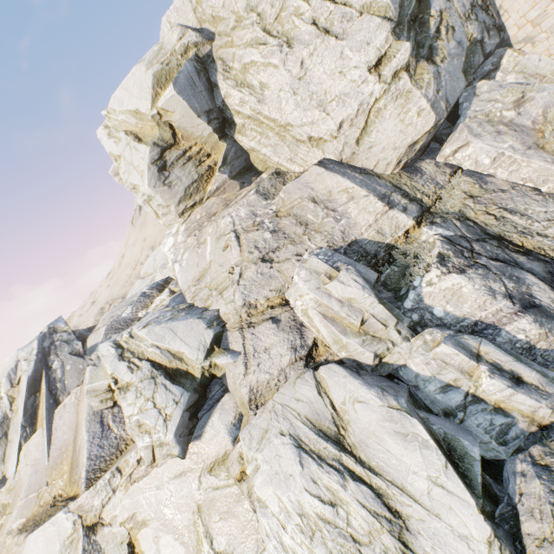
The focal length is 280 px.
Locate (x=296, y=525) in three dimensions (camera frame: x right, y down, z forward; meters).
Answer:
(0.42, 5.35, 5.98)

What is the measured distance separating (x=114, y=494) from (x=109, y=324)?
24.9 feet

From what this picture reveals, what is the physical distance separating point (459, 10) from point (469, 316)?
14163mm

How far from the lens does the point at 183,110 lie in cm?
1345

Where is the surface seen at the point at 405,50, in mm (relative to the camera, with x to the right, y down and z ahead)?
(4862, -8561, 10477)

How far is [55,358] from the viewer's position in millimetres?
13367

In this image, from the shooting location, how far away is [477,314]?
7902 mm

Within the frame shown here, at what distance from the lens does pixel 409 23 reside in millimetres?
11484

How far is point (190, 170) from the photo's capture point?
1559 centimetres

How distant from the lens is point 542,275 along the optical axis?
844 centimetres

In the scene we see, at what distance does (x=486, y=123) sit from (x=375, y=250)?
745 cm

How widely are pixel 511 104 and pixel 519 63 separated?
150 inches

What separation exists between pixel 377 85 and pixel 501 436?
12331mm

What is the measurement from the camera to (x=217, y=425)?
8.87 m

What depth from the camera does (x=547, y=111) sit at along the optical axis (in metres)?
10.7

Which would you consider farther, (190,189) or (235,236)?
(190,189)

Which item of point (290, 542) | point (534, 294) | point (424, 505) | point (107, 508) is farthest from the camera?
point (107, 508)

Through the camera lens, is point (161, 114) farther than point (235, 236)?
Yes

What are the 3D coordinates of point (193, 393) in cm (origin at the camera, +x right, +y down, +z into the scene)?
(-278, 387, 921)

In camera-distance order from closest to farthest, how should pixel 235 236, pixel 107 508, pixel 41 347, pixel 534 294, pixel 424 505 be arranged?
pixel 424 505 < pixel 534 294 < pixel 107 508 < pixel 235 236 < pixel 41 347

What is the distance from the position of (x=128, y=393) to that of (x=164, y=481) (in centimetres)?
302

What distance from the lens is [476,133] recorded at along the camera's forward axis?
1131cm

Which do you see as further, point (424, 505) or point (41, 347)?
point (41, 347)
